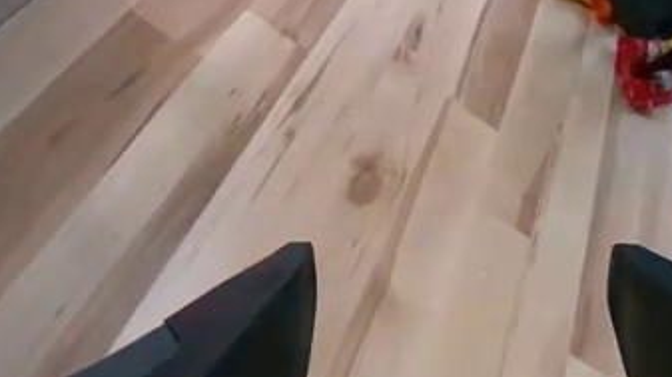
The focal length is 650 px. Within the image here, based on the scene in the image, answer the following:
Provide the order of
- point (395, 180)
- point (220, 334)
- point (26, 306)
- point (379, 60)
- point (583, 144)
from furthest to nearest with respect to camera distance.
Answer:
point (583, 144), point (379, 60), point (395, 180), point (26, 306), point (220, 334)

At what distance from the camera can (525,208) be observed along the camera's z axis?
16.21 inches

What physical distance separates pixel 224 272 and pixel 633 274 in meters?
0.235

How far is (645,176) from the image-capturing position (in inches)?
19.15

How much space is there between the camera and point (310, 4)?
40.4cm

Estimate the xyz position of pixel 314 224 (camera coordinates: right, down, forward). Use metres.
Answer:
(-0.010, 0.018, 0.338)

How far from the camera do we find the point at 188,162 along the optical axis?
1.058ft

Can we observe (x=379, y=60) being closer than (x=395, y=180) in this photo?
No

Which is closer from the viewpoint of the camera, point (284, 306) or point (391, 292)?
point (284, 306)

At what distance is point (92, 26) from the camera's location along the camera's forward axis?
0.331 meters

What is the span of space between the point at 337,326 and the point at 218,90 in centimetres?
13.6

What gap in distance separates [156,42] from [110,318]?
0.145m

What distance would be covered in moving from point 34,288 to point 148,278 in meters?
0.043

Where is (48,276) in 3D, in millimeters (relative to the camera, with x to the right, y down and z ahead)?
(-114, 35, 273)

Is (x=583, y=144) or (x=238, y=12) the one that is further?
(x=583, y=144)

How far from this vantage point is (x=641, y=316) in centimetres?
9.0

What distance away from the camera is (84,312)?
0.273m

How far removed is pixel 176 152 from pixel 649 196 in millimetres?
355

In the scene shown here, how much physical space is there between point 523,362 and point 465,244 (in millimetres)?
73

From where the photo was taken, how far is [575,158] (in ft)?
1.496

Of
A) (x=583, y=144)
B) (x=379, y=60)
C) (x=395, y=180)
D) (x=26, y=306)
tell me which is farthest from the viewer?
(x=583, y=144)

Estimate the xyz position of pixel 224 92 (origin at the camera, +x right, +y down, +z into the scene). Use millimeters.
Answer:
(-58, -51, 349)

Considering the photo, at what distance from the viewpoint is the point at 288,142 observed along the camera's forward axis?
1.157 ft
